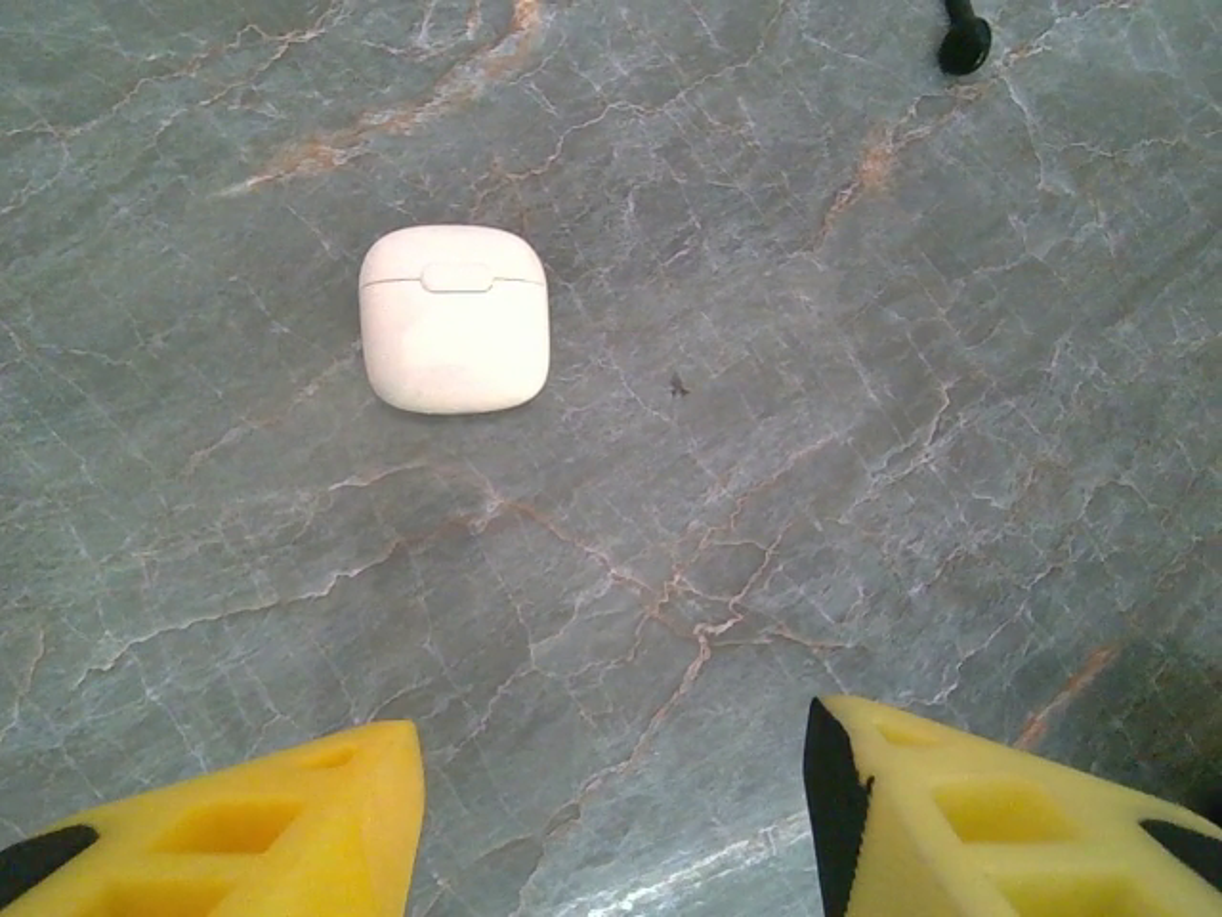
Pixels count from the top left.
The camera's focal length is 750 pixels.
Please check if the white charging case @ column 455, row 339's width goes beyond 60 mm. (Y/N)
N

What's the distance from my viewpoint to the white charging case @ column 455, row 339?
I'd say 6.9 in.

